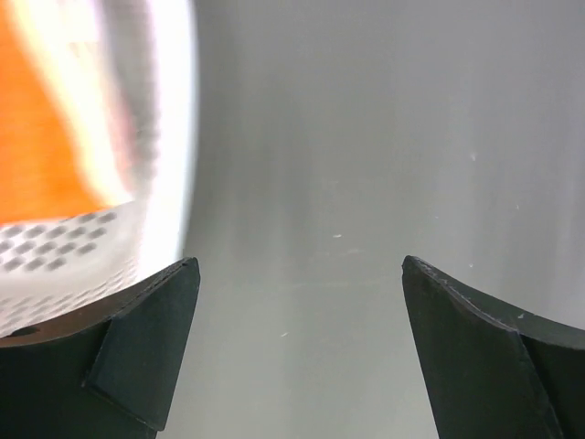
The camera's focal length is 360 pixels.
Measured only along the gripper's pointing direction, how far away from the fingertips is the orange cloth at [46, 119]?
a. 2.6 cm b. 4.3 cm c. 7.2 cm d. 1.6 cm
c.
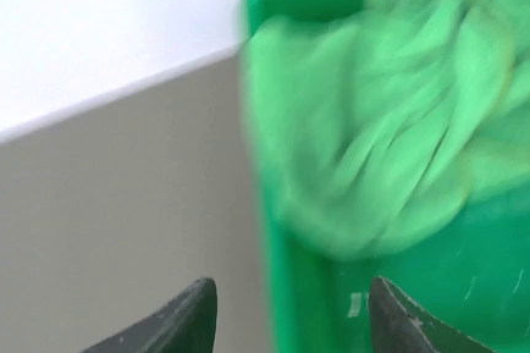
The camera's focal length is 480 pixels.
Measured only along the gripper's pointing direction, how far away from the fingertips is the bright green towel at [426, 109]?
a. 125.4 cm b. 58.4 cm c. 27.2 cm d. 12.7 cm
d.
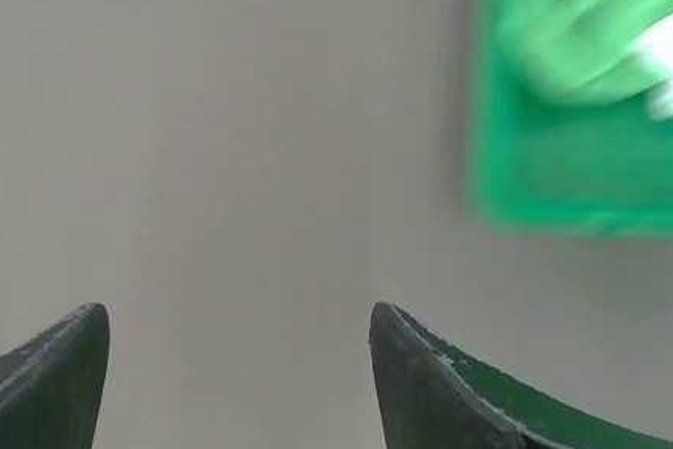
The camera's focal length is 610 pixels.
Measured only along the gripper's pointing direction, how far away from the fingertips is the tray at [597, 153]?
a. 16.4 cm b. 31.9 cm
a.
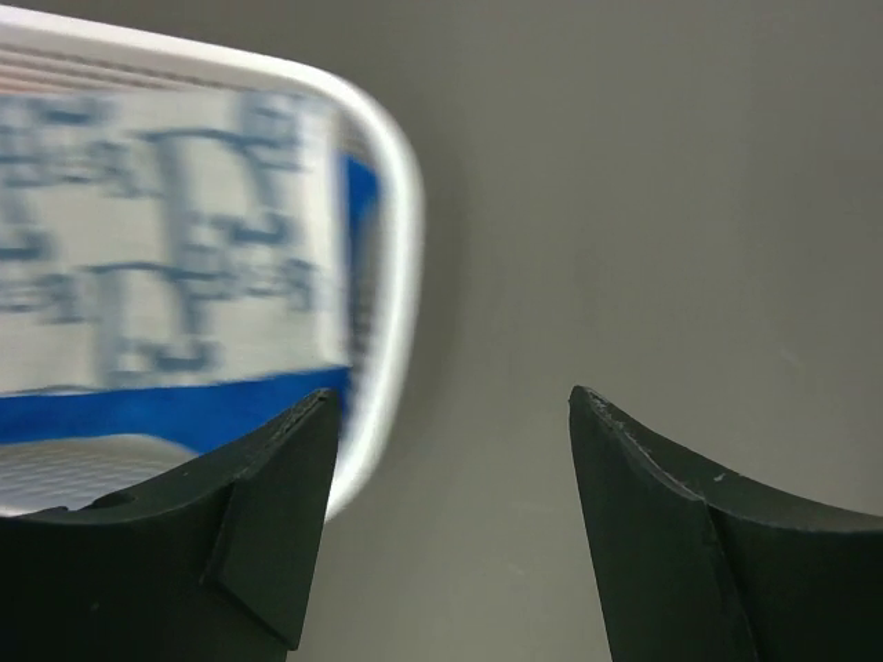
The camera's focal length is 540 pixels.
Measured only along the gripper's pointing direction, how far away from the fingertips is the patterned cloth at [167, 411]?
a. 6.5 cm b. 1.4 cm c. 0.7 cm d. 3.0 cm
a.
